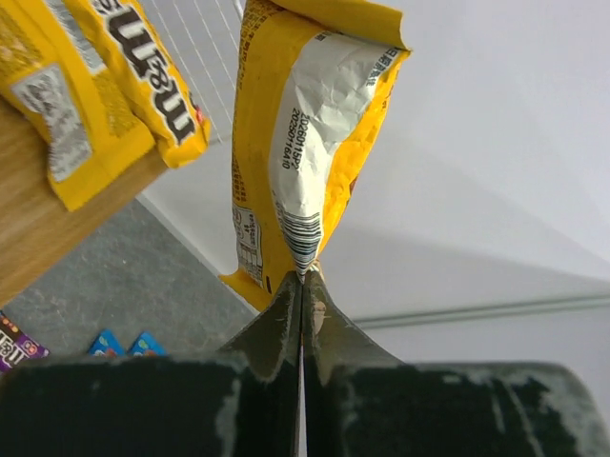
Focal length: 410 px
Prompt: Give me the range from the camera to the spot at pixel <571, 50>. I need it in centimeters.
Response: roughly 53.1 cm

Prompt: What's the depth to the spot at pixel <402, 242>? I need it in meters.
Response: roughly 0.858 m

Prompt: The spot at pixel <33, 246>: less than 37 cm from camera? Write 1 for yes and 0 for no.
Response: 1

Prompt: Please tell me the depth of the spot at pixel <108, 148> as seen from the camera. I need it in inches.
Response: roughly 7.7 in

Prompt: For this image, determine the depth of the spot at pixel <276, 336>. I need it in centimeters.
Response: roughly 8.7 cm

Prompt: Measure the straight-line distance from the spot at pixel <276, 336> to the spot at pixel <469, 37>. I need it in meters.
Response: roughly 0.569 m

